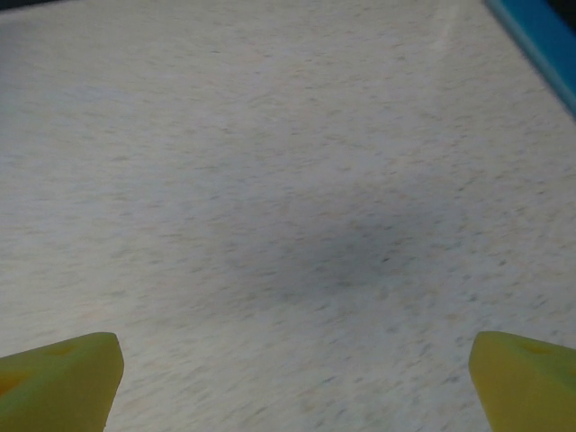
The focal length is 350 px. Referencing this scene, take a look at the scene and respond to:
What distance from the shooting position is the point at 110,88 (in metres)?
0.364

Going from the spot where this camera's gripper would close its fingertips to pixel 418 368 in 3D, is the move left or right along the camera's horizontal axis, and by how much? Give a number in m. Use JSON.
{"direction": "right", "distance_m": 0.079}

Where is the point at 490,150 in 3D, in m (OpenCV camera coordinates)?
(0.167, -0.057, 0.290)

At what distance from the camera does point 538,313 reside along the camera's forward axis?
0.747 ft

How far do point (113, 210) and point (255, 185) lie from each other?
0.394 feet

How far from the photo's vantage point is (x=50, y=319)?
252 mm

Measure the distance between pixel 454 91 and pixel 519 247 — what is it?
15.8 cm

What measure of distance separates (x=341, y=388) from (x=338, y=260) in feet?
0.277

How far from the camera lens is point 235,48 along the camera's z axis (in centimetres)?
37.9

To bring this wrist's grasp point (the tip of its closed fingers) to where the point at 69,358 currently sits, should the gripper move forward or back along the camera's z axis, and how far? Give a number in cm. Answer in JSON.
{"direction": "back", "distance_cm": 1.8}

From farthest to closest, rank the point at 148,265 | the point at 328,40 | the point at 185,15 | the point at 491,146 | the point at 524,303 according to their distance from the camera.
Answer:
the point at 185,15 > the point at 328,40 > the point at 491,146 > the point at 148,265 > the point at 524,303

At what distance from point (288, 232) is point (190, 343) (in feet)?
0.342

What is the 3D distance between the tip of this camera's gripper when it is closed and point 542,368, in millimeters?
55

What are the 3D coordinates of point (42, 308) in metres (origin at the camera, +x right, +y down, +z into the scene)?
(-0.182, 0.065, 0.257)

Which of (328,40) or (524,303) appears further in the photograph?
(328,40)

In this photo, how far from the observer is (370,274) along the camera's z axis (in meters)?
0.250

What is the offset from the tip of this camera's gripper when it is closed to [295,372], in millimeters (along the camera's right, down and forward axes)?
(3, 62, 130)

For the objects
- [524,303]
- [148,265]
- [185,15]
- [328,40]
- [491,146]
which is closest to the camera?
[524,303]

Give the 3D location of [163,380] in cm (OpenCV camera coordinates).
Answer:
(-8.2, 10.4, 22.7)

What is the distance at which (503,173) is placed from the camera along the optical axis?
27.9 cm

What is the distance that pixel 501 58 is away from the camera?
340 millimetres

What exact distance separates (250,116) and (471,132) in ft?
0.642

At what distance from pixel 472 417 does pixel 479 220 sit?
13.3cm

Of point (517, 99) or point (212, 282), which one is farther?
point (517, 99)

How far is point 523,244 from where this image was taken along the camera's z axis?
0.822 ft

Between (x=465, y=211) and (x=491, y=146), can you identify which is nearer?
(x=465, y=211)

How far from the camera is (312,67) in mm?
354
